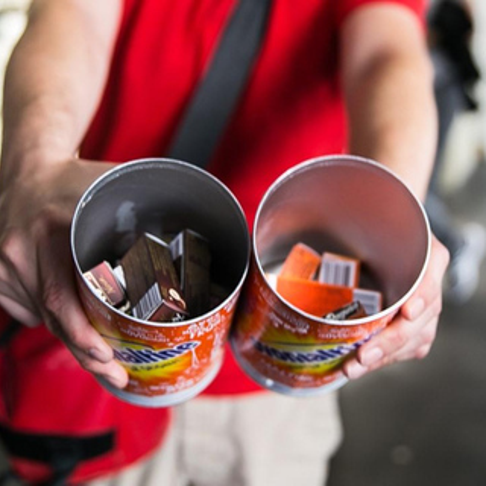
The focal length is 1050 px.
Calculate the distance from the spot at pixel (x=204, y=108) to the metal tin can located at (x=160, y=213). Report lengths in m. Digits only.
0.15
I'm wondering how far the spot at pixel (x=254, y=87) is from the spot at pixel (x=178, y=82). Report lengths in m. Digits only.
0.06
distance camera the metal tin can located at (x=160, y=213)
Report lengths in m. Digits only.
0.61
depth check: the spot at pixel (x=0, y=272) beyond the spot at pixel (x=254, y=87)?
No.
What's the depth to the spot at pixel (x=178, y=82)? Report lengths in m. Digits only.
0.77
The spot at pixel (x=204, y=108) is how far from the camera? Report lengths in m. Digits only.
0.74
